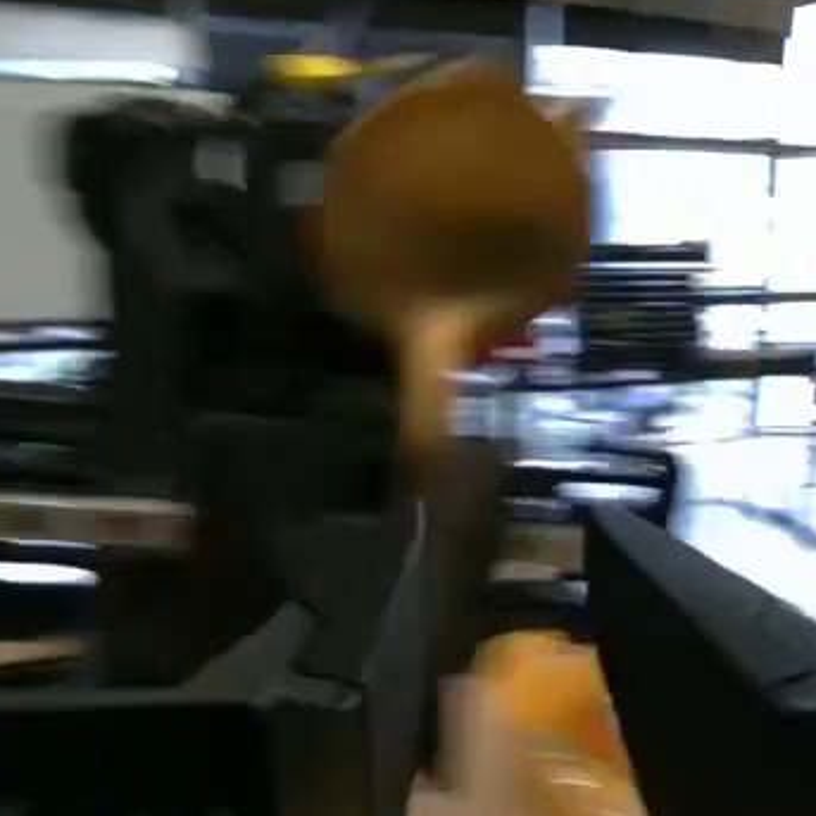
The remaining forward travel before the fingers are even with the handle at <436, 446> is 58 mm.
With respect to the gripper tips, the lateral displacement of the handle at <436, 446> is 14 mm to the left.
